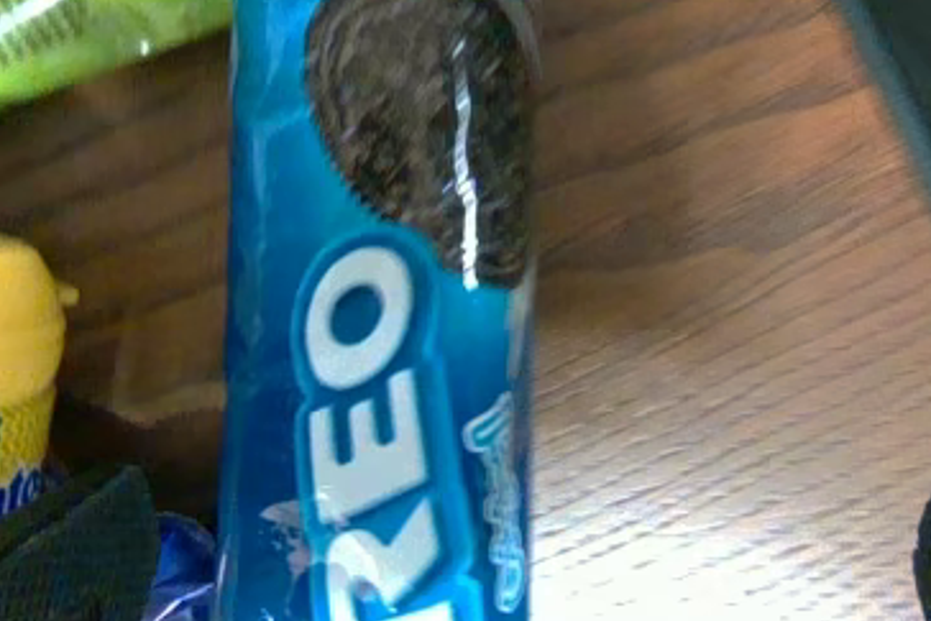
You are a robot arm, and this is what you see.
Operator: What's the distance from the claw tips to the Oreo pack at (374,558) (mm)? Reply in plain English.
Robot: Around 21 millimetres, I'd say.
